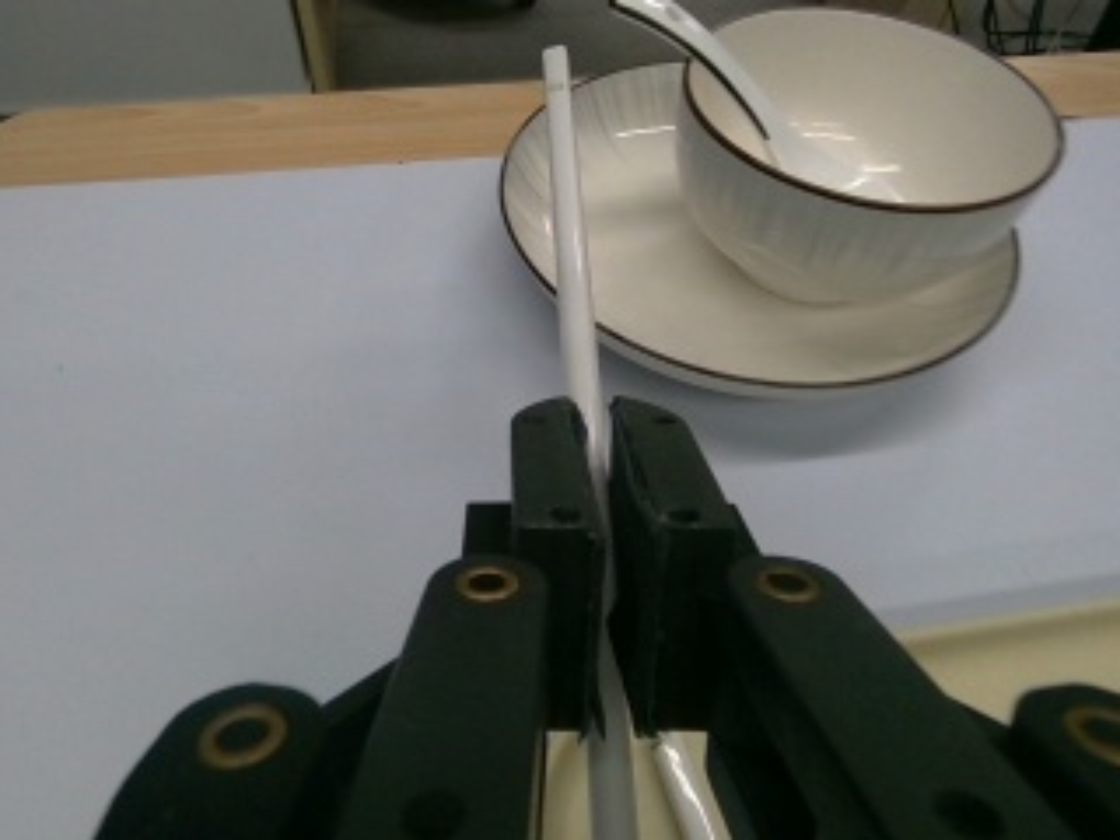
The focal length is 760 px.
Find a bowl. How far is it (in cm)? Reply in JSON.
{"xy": [939, 127], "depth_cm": 25.5}
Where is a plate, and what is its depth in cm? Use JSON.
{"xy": [743, 341], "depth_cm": 25.8}
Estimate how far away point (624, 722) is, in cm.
9.2
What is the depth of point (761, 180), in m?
0.210
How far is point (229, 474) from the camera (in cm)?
23.1
